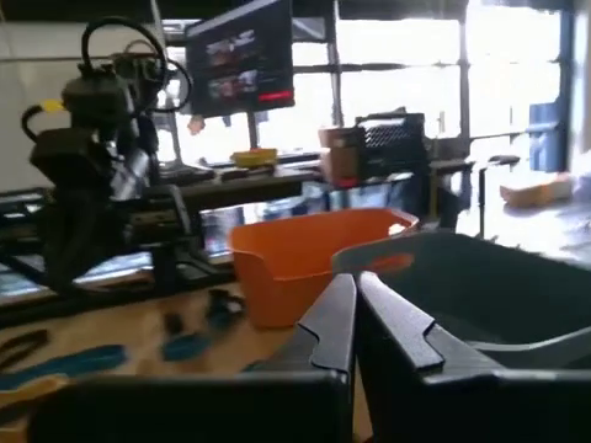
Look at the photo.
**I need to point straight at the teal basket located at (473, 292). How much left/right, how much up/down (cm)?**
right by 17.9, then down by 19.8

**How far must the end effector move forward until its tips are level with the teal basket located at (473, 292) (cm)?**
33.6

